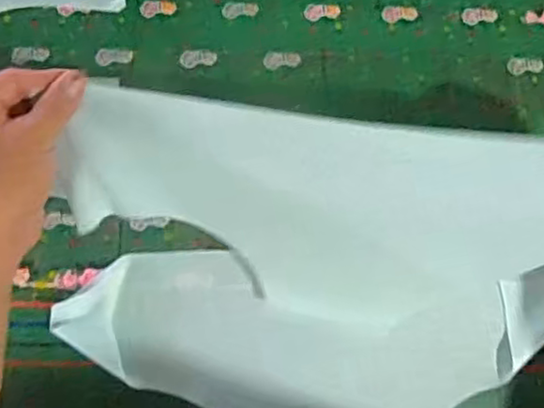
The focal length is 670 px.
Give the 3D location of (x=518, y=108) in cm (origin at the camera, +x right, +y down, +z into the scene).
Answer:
(22.4, -8.8, 62.3)

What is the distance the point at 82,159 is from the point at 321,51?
0.831 ft

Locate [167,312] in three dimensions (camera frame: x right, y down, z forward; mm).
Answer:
(-86, 89, 542)

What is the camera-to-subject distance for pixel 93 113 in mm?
469

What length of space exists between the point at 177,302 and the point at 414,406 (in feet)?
0.677

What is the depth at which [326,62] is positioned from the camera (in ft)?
2.010

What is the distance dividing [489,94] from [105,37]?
357mm

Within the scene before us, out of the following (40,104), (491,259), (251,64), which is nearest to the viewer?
(40,104)

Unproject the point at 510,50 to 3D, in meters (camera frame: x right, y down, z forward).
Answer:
(0.221, -0.144, 0.634)

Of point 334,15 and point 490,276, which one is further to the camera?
point 334,15

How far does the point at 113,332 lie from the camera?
0.530m

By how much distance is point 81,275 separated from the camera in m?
0.547

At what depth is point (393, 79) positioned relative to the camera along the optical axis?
619mm

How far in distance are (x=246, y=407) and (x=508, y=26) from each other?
1.391 feet

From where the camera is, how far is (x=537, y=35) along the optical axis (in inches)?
25.35

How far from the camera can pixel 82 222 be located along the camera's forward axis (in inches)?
19.56

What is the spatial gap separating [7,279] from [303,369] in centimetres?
24.6

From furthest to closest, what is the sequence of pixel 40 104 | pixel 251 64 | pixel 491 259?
1. pixel 251 64
2. pixel 491 259
3. pixel 40 104

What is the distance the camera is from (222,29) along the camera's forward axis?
616 millimetres

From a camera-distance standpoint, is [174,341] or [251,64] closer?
[174,341]

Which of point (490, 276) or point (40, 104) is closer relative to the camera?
point (40, 104)

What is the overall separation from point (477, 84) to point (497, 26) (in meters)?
0.064

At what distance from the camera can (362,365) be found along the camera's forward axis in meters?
0.547
